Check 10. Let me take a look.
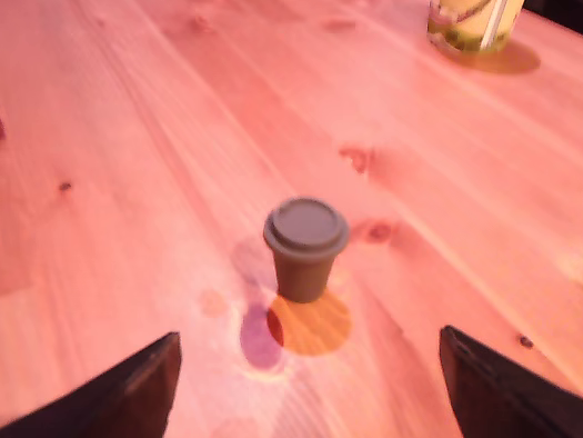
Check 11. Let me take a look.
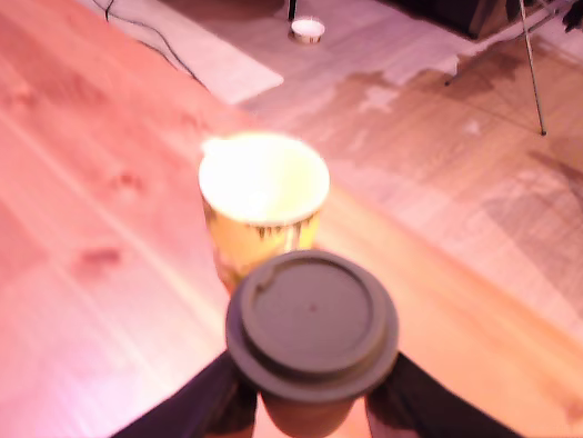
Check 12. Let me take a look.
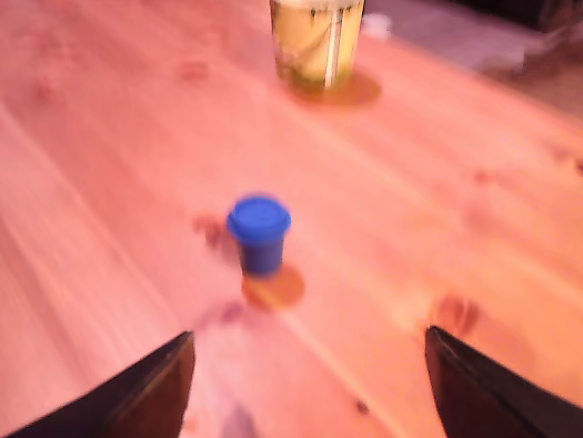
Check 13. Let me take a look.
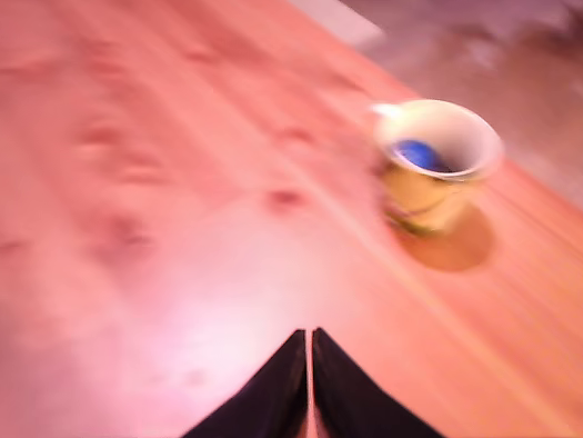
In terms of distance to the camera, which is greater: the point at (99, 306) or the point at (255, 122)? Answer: the point at (255, 122)
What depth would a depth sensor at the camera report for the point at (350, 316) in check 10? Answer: 0.226 m
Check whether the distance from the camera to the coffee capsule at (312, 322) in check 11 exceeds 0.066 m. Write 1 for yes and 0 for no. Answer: 1
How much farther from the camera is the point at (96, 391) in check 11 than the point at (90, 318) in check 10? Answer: 0.074 m
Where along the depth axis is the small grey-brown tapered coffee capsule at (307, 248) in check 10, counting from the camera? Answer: 0.199 m
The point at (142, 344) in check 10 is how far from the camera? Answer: 0.211 m
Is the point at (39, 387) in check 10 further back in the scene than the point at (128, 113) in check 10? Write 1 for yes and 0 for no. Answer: 0
